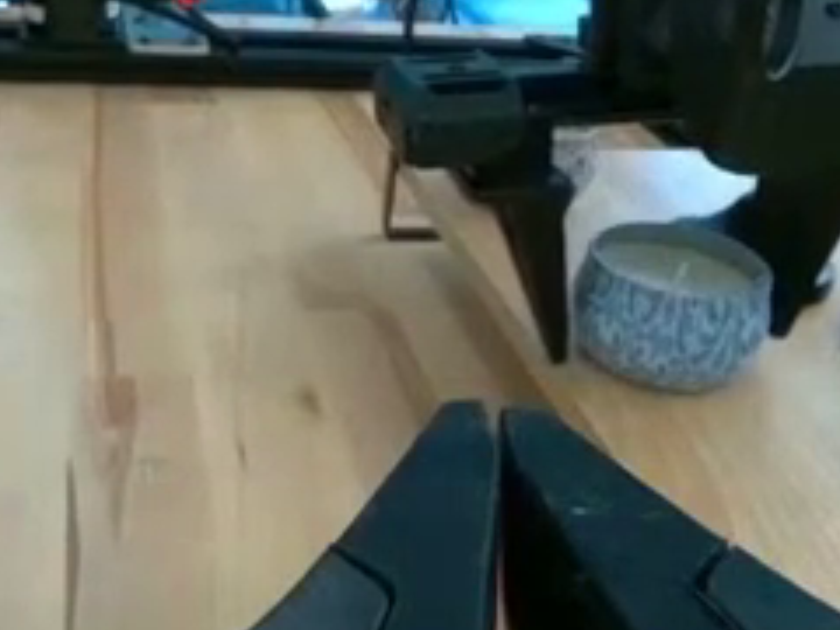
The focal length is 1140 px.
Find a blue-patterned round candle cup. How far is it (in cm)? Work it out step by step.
Position in the image: (670, 288)
Edge pixels: (575, 308), (768, 308)
Apparent size = 768 - 575 = 193 px
Actual size ≈ 5.8 cm
Distance = focal length · actual size / apparent size = 1140 · 5.8 / 193 = 34.3 cm
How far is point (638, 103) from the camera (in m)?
0.326
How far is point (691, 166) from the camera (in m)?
0.550
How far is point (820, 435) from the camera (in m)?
0.342
